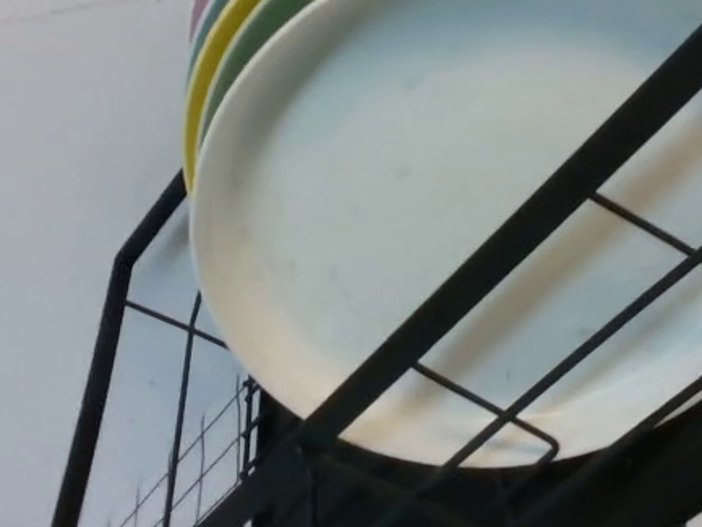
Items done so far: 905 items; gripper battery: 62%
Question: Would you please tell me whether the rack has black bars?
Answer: Yes, the rack has black bars.

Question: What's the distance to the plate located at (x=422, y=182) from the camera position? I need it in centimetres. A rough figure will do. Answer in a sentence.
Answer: The distance from the camera to the plate located at (x=422, y=182) comes out to 28 cm.

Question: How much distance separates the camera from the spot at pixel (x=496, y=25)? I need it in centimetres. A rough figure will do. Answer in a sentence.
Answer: The depth at the spot at pixel (x=496, y=25) is 25 cm.

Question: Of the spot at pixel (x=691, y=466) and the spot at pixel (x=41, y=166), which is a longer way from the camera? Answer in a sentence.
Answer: Comparing the spot at pixel (x=41, y=166) and the spot at pixel (x=691, y=466), the more distant object is the spot at pixel (x=41, y=166).

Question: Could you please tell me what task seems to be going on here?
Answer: Racking or unracking dishes

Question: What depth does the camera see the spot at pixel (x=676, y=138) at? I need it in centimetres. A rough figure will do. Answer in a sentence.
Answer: The camera is separated from the spot at pixel (x=676, y=138) by 26 cm.

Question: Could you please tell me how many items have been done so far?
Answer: So far, 905 items have been done.

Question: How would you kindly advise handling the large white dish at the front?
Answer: Please grip it firmly by the rim and lift it clear of the black bars without knocking the dishes behind it.

